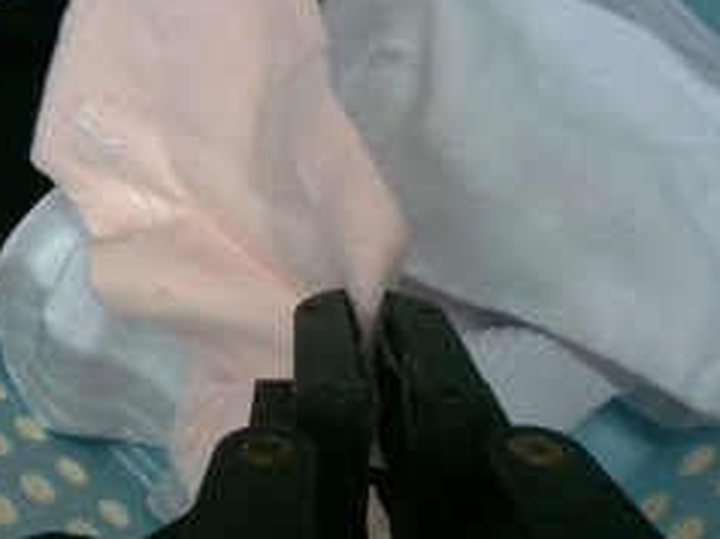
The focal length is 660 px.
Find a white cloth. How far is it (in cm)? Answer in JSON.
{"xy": [639, 192], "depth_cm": 14.3}
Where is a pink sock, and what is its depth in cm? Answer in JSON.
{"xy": [198, 146], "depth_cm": 14.6}
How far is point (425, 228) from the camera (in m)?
0.150
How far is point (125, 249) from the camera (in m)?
0.148
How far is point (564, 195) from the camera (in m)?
0.145
